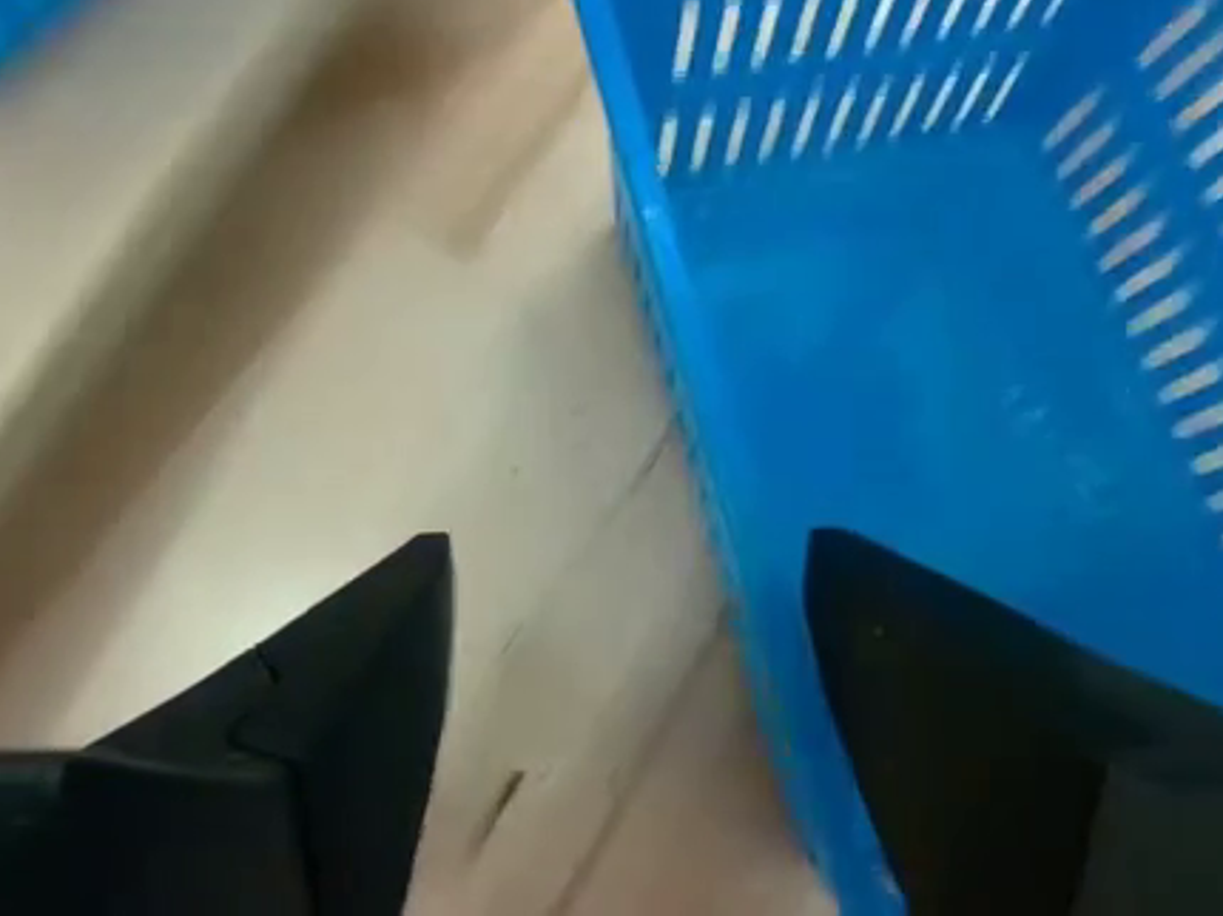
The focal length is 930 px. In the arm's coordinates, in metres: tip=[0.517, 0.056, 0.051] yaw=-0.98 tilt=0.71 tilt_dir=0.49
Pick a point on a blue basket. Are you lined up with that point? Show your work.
Blue basket: at (1031, 209)
Going straight down, the gripper lands at: (577, 630)
Offset right in the image ≈ 0.093 m
Offset up in the image ≈ 0.082 m
Image right, in the arm's axes = (cos(yaw), sin(yaw)) = (cos(-0.98), sin(-0.98)) = (0.557, -0.830)
Image up, in the arm's axes = (-sin(yaw), cos(yaw)) = (0.830, 0.557)
Move = offset right × image right + offset up × image up = 0.093 × (0.557, -0.830) + 0.082 × (0.830, 0.557) = (0.120, -0.032) m
Goal = tip + move = (0.517, 0.056) + (0.120, -0.032) = (0.637, 0.024) m
Length of the move = √(0.120² + (-0.032)²) = 0.124 m
Lined up (within 0.02 m)? 0.124 ≥ 0.02, so no
